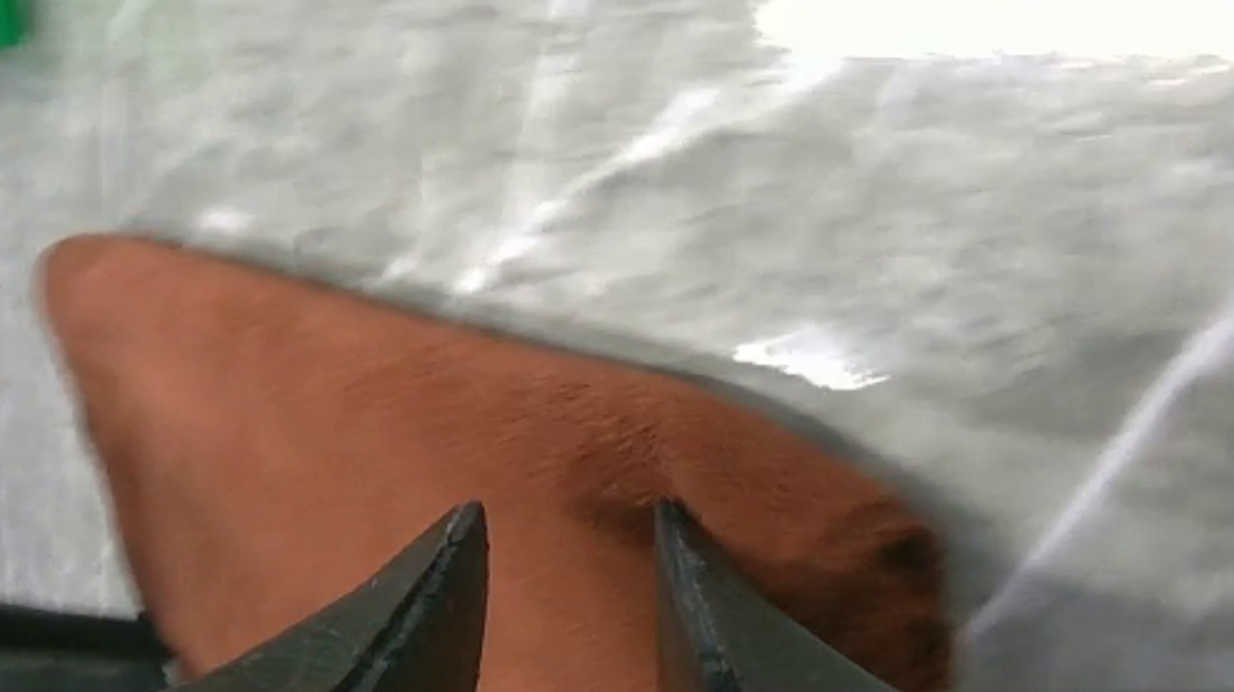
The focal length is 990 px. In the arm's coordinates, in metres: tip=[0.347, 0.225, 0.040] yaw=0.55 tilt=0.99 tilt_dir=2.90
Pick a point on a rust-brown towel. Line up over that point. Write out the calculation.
Rust-brown towel: at (286, 425)
Where the gripper would land: (640, 508)
Gap right in the image: about -0.116 m
Gap up in the image: about -0.007 m, ignoring height (the point only appears above the landing spot because of the viewpoint)
Image right, in the arm's axes = (cos(yaw), sin(yaw)) = (cos(0.55), sin(0.55)) = (0.853, 0.523)
Image up, in the arm's axes = (-sin(yaw), cos(yaw)) = (-0.523, 0.853)
Move = gap right * image right + gap up * image up = -0.116 * (0.853, 0.523) + (-0.007) * (-0.523, 0.853) = (-0.095, -0.067) m
Goal = tip + move = (0.347, 0.225) + (-0.095, -0.067) = (0.252, 0.158) m
Length of the move = sqrt((-0.095)^2 + (-0.067)^2) = 0.116 m
Lined up before moving (within 0.02 m)? 0.116 >= 0.02, so no
